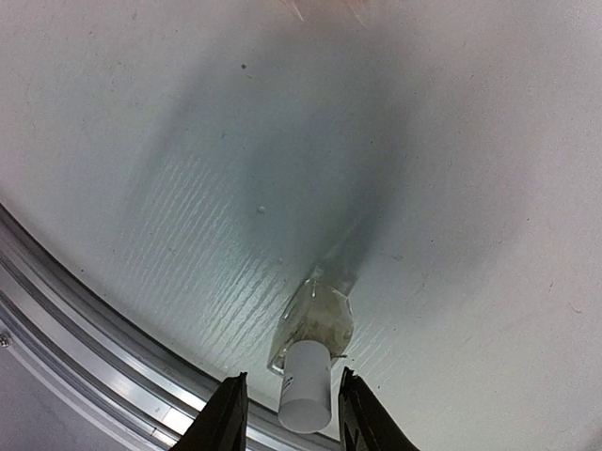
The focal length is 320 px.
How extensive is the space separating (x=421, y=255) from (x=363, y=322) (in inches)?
1.62

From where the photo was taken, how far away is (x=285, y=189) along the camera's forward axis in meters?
0.132

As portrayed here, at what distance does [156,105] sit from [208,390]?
0.473 feet

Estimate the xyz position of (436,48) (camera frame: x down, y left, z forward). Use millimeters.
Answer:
(-75, -60, 114)

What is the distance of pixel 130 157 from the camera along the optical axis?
13.3 centimetres

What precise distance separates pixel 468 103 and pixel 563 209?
7.6 cm

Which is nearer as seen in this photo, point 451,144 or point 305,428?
point 305,428

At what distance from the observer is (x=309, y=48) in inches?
4.65

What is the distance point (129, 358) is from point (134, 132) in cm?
11.6

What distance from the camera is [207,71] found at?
0.123 meters

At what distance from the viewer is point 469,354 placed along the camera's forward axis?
0.145 m

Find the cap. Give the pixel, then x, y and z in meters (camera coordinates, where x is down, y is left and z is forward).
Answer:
(306, 399), at (0.047, -0.003, 0.080)

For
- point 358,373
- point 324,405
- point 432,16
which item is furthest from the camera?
point 358,373

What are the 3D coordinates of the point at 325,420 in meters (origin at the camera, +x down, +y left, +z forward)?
(0.055, -0.009, 0.080)

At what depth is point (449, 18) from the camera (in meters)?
0.110

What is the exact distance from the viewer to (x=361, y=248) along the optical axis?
136 millimetres

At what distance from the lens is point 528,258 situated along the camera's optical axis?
0.131 meters

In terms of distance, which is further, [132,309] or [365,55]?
[132,309]
